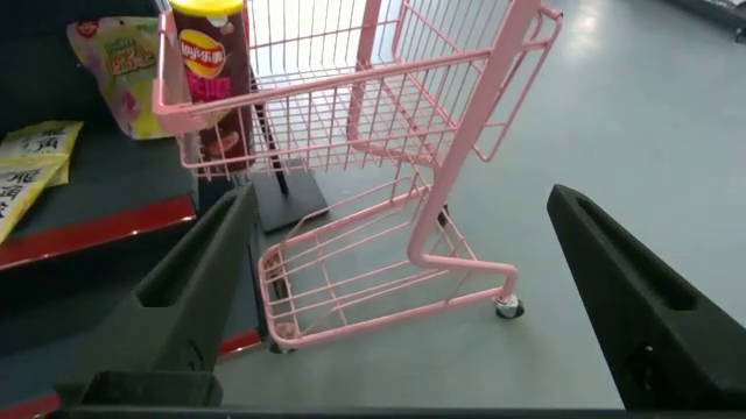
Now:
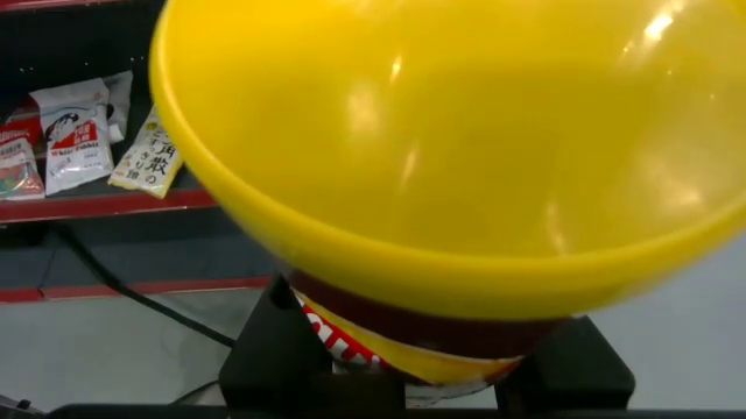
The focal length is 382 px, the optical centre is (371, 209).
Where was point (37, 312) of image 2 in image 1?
out of view
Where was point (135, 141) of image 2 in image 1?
out of view
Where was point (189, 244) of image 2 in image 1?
[60, 345]
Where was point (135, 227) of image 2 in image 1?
out of view
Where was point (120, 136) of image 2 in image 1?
out of view
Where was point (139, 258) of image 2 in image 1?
out of view
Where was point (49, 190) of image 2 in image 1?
out of view
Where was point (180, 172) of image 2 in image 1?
[29, 215]
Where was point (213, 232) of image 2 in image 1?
[95, 321]
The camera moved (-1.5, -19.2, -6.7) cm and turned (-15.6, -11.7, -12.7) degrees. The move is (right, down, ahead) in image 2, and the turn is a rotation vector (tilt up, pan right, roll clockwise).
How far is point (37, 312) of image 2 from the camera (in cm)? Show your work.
In image 1: out of view, so can't triangulate
Estimated depth ≈ 111.6 cm
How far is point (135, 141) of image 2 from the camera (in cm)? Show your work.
In image 1: out of view, so can't triangulate
Estimated depth ≈ 73.2 cm
